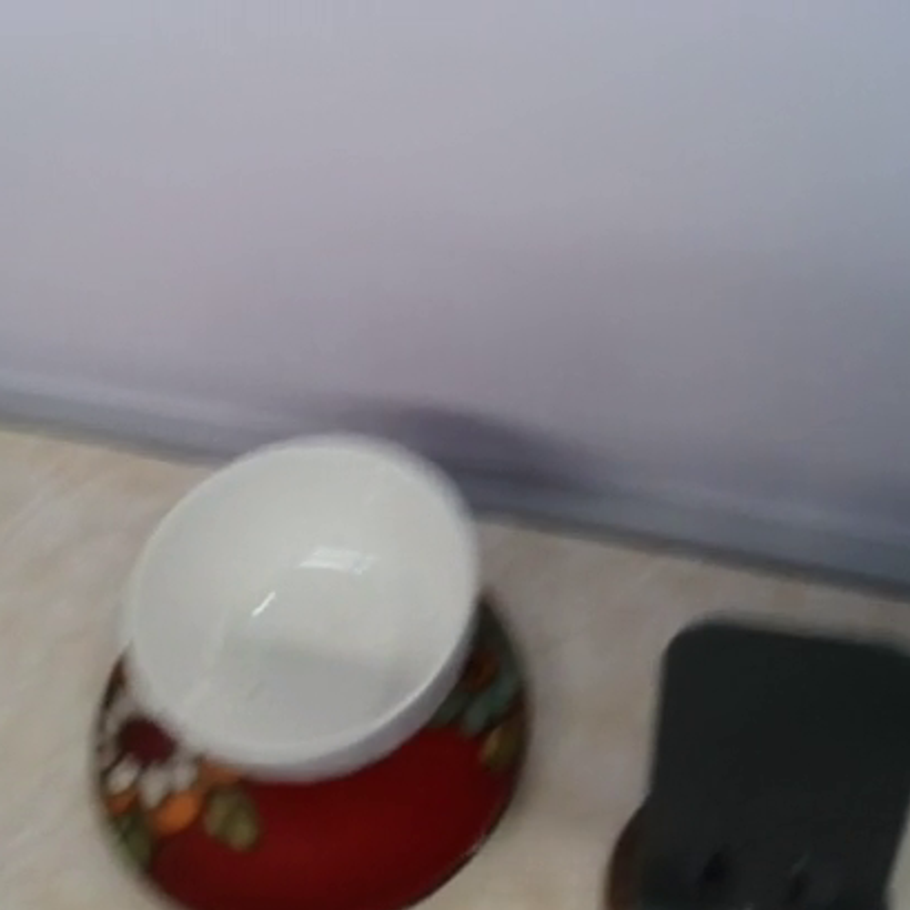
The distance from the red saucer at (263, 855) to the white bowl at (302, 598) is 9cm.
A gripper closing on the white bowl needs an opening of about 12cm.
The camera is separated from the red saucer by 39cm.
